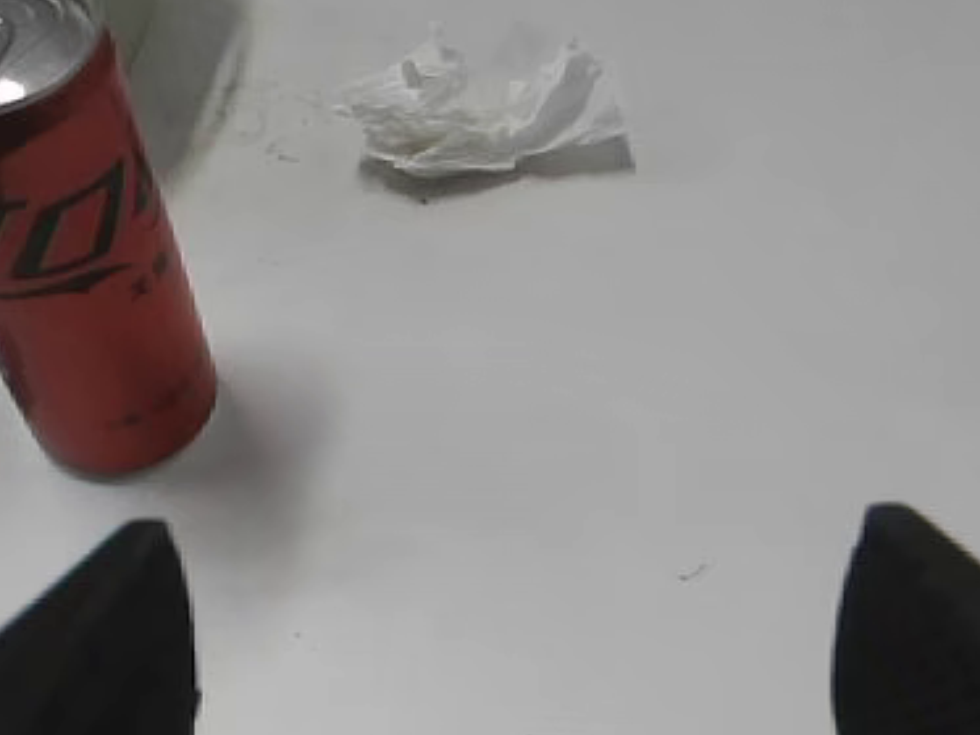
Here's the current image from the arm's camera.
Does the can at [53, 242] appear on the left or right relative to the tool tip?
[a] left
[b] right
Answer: [a] left
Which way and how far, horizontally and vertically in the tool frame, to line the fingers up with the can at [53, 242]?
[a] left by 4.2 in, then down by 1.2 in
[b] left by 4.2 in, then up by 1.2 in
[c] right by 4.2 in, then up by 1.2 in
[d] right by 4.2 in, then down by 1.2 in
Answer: [a] left by 4.2 in, then down by 1.2 in
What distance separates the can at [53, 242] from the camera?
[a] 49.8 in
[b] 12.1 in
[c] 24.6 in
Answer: [b] 12.1 in
